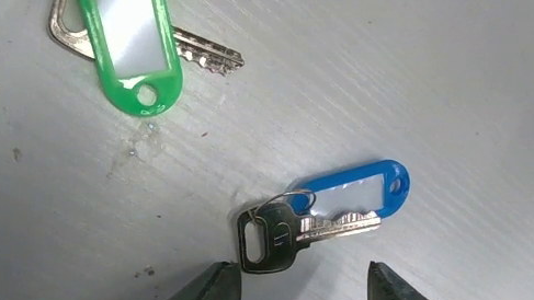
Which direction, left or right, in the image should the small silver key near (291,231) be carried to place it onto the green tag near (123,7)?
Left
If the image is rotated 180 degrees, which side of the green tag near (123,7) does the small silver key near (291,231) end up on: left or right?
Left
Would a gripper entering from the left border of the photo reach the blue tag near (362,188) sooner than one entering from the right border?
No
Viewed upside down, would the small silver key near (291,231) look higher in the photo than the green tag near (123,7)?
Yes
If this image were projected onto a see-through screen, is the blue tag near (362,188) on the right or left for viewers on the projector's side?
Right
